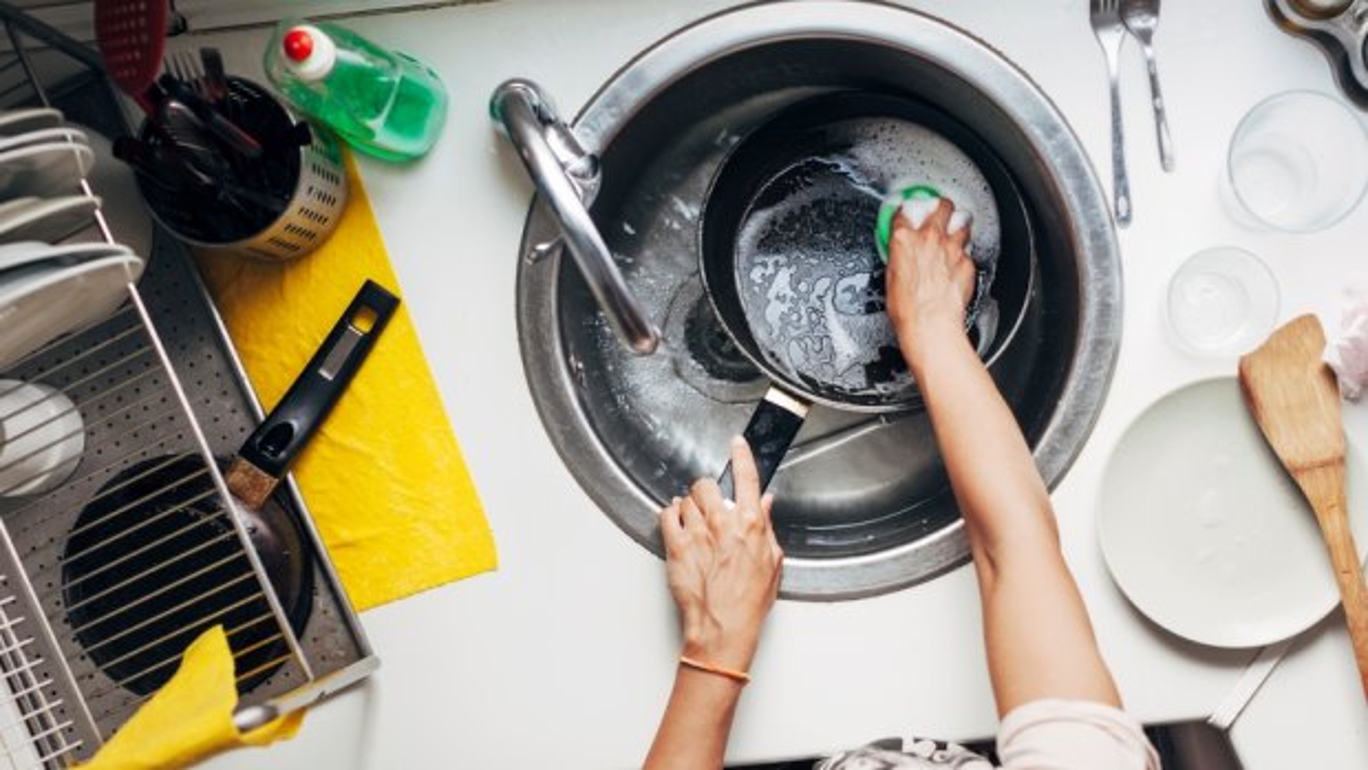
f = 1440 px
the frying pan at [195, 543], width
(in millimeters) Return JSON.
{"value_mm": 168}
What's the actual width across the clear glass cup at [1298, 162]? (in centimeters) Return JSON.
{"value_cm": 10.3}
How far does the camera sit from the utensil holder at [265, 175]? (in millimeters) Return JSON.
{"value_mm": 1011}
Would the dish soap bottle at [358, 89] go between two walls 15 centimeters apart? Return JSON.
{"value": true}
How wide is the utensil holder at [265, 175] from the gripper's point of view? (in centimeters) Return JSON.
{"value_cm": 13.1}
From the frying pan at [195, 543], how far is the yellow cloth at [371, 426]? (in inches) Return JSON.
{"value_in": 6.0}
